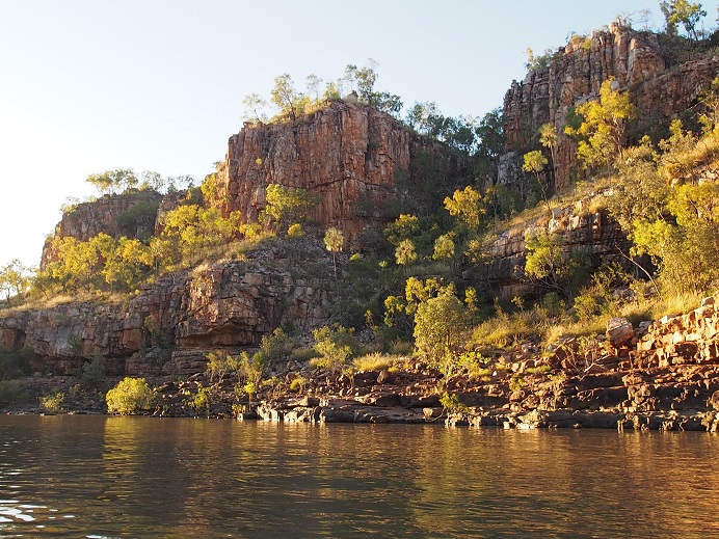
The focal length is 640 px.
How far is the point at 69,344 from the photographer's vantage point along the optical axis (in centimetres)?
7325

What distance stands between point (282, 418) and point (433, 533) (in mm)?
34064

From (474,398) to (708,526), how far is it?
1086 inches

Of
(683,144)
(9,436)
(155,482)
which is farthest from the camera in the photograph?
(683,144)

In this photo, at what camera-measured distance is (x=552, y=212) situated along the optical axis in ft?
184

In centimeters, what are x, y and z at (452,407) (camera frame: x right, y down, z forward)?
(525, 780, 3612)

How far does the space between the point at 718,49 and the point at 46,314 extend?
8058cm

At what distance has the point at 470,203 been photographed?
233ft

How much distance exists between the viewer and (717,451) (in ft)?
64.1

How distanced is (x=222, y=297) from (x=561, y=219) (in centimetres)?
3418

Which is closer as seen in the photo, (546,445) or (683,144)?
(546,445)

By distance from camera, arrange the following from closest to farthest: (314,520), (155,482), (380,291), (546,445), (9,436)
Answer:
1. (314,520)
2. (155,482)
3. (546,445)
4. (9,436)
5. (380,291)

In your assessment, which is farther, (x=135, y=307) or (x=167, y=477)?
(x=135, y=307)

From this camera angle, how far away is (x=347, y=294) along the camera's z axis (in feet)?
227

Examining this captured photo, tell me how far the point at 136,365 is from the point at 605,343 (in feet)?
162

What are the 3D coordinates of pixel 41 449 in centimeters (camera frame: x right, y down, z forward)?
(-1173, 662, 2356)

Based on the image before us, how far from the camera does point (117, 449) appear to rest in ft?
75.9

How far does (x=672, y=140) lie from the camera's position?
167 ft

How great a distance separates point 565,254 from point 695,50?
116ft

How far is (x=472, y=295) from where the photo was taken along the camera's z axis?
51562mm

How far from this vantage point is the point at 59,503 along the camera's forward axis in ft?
40.7

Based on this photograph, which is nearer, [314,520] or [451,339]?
[314,520]

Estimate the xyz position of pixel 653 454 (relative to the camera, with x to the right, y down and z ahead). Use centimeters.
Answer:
(881, 555, 1920)
